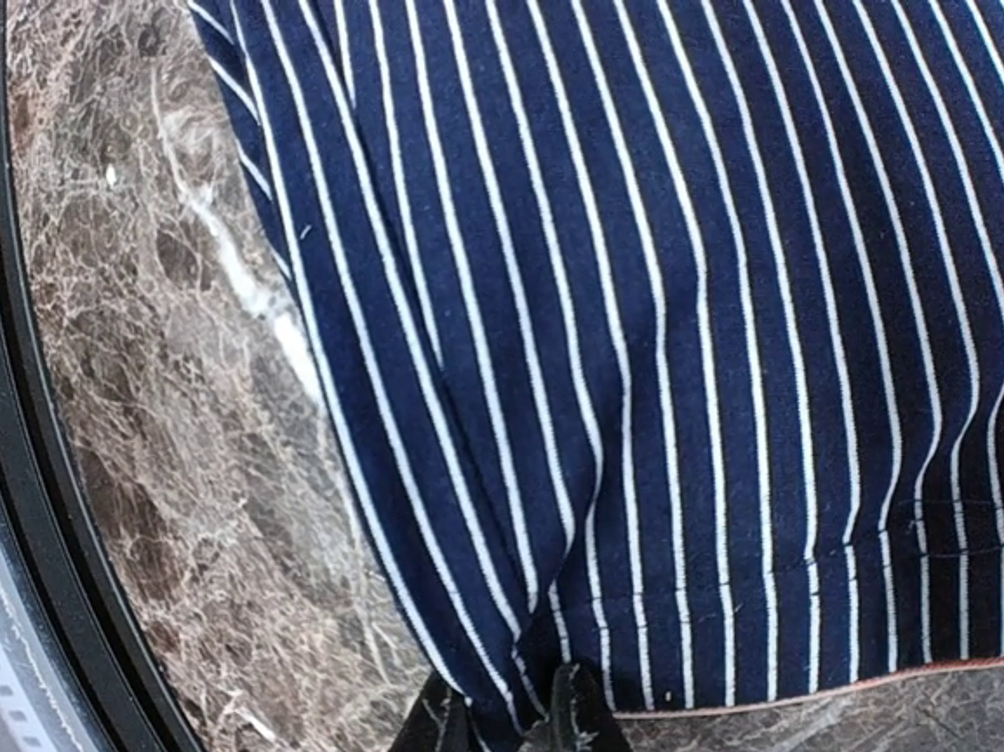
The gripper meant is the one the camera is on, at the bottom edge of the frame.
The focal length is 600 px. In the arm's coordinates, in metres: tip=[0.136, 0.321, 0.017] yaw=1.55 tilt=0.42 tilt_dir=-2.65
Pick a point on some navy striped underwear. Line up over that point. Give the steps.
Navy striped underwear: pixel (686, 295)
Going straight down, the gripper lands at: (508, 720)
Offset right in the picture ≈ 0.027 m
Offset up in the picture ≈ 0.071 m
Picture right, in the arm's axes = (cos(yaw), sin(yaw)) = (cos(1.55), sin(1.55)) = (0.021, 1.000)
Picture up, in the arm's axes = (-sin(yaw), cos(yaw)) = (-1.000, 0.021)
Move = offset right × picture right + offset up × picture up = 0.027 × (0.021, 1.000) + 0.071 × (-1.000, 0.021) = (-0.070, 0.028) m
Target = tip + move = (0.136, 0.321) + (-0.070, 0.028) = (0.066, 0.349) m
Distance to move = √((-0.070)² + 0.028²) = 0.075 m
Already lined up (within 0.02 m)? 0.075 ≥ 0.02, so no
